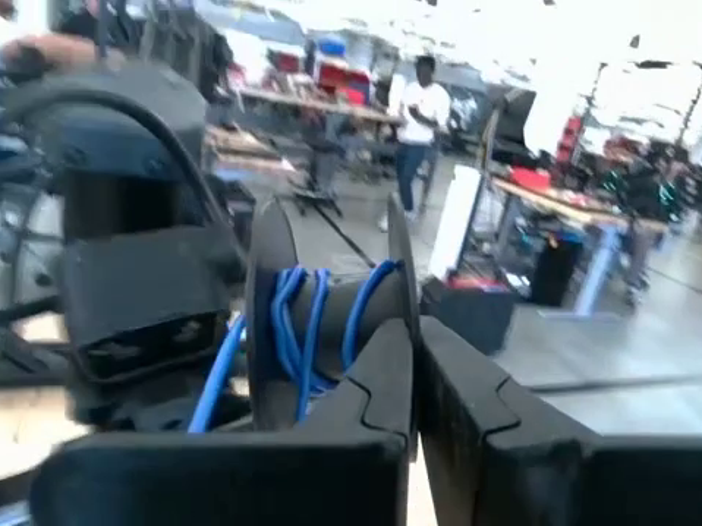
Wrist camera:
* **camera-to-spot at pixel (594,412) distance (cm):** 212
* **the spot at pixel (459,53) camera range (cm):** 470
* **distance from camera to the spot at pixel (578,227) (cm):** 313
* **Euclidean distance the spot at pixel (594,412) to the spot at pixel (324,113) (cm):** 333
